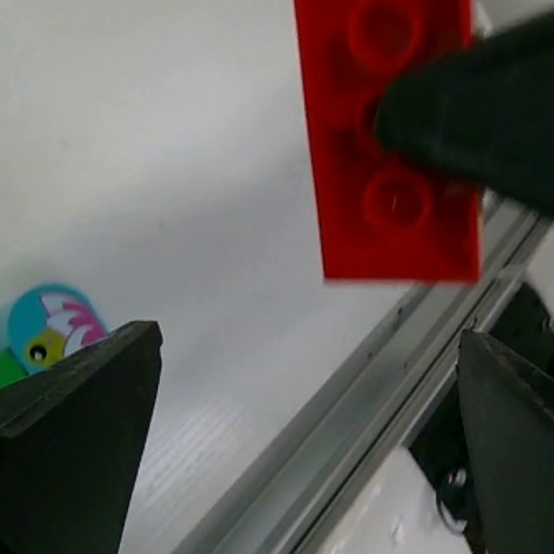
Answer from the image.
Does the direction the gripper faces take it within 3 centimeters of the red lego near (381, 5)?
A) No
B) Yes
A
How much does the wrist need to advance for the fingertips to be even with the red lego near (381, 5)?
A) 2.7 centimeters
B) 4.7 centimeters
A
